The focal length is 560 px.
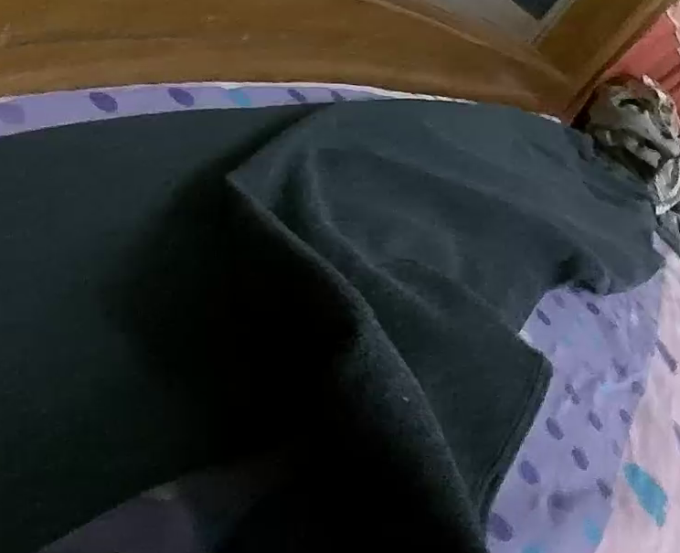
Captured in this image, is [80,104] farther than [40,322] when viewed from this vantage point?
Yes

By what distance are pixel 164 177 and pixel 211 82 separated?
0.104 m

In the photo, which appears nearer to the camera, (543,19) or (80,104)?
(80,104)

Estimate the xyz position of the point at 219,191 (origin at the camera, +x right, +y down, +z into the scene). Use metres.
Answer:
(-0.042, -0.032, 0.201)

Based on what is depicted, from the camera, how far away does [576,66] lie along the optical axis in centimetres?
92.4

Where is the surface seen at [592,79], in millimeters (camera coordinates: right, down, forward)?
(477, -401, 957)

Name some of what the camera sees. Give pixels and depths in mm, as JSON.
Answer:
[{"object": "wooden headboard", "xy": [6, 15], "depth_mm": 158}, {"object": "bed", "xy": [628, 446], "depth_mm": 286}]

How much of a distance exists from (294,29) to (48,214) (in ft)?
0.648

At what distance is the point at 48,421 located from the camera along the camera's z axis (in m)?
0.114

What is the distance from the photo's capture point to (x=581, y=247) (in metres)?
0.392

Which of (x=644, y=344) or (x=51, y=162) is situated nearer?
(x=51, y=162)

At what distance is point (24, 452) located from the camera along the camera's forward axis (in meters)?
0.106

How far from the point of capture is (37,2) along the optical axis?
0.540 ft

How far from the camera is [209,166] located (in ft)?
0.685

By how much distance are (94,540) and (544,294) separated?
306 millimetres

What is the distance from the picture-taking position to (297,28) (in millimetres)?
298

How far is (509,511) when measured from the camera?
190mm

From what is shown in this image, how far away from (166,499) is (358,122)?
23.0cm
